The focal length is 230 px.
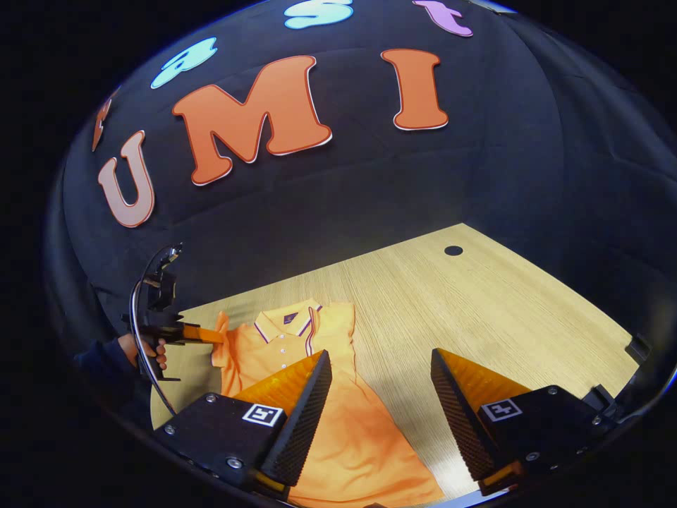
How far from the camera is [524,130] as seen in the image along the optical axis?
41.0cm

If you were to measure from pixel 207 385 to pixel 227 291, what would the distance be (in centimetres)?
36.1

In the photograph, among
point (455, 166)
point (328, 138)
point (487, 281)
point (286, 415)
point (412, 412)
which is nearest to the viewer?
point (286, 415)

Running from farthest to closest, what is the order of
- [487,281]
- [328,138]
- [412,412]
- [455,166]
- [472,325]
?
[455,166] → [328,138] → [487,281] → [472,325] → [412,412]

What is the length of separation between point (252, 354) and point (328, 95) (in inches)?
25.22

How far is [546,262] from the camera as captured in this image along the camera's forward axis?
23.66 inches

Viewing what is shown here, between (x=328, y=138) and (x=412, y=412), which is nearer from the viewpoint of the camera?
(x=412, y=412)

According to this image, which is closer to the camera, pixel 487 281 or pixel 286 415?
pixel 286 415

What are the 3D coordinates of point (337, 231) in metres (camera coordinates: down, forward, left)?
(-0.069, 0.603, 0.004)

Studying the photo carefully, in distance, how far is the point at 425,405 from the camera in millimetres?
225

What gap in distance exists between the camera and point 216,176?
45.0cm

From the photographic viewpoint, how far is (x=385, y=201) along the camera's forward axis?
1.883 ft

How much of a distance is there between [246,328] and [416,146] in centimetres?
64.9

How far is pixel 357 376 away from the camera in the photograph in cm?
29.9

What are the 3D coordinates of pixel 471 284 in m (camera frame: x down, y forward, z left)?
(0.072, 0.407, -0.272)

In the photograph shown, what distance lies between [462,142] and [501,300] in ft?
1.60

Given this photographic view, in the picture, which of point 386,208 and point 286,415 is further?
point 386,208

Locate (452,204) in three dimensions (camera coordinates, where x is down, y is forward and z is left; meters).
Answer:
(-0.173, 0.613, -0.340)

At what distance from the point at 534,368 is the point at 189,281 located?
2.828ft

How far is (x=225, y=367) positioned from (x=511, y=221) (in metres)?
1.03

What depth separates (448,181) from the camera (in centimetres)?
56.3

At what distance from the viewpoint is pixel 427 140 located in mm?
484

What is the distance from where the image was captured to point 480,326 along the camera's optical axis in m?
0.31
